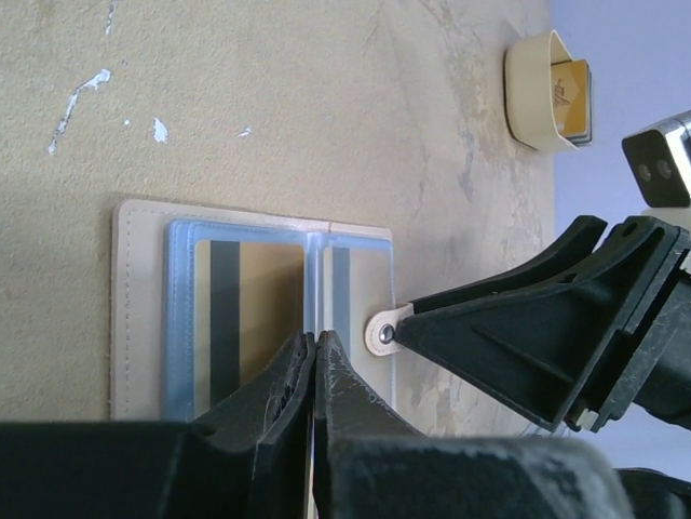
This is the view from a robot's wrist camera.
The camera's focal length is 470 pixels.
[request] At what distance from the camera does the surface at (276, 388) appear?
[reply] 9.3 centimetres
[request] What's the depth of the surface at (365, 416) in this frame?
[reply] 8.0 centimetres
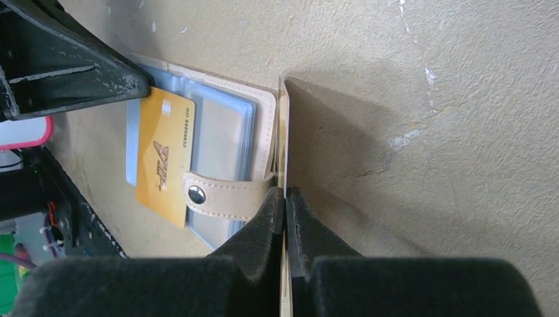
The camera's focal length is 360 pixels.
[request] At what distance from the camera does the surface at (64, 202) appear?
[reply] 43.7 centimetres
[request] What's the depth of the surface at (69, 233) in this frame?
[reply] 44.5 centimetres
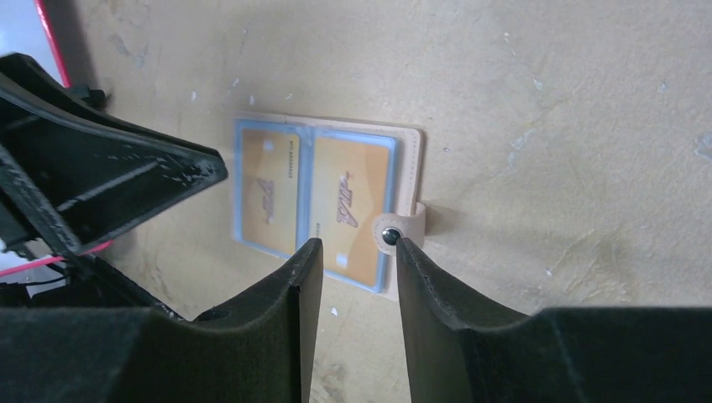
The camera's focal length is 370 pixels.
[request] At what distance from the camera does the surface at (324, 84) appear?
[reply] 22.9 centimetres
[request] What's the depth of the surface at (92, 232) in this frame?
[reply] 18.3 centimetres
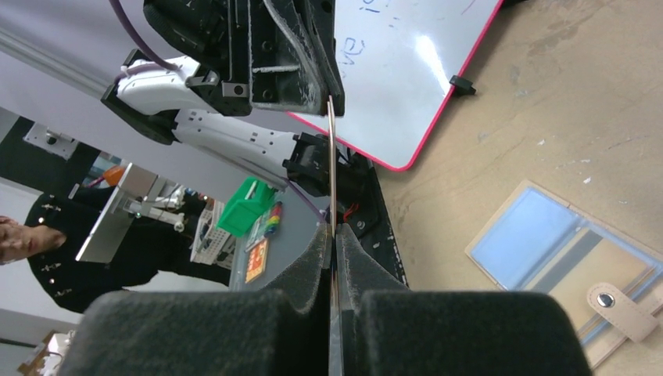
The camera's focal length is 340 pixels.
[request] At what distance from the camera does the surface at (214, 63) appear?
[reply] 31.2 centimetres
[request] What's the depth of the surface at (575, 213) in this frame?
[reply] 30.7 centimetres
